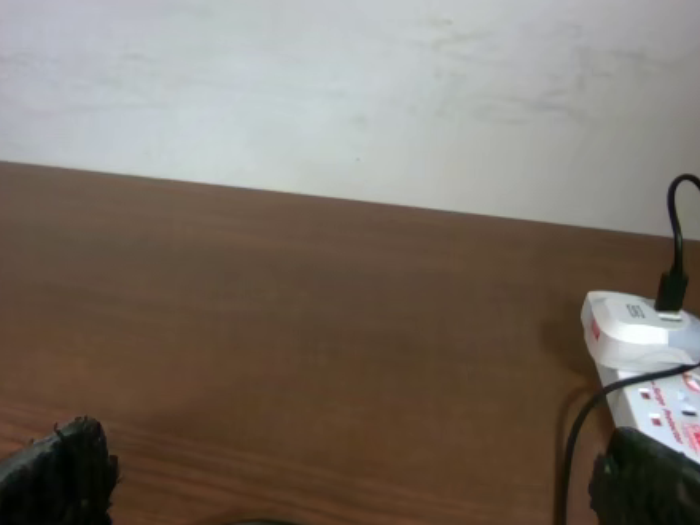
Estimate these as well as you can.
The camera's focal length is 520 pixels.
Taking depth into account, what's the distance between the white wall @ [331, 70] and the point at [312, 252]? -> 207 mm.
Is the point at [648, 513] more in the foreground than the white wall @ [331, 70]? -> Yes.
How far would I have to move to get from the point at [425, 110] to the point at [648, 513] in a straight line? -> 531 mm.
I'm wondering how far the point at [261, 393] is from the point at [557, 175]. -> 416 mm.
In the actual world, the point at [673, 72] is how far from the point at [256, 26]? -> 433 mm.
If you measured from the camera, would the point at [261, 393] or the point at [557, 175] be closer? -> The point at [261, 393].
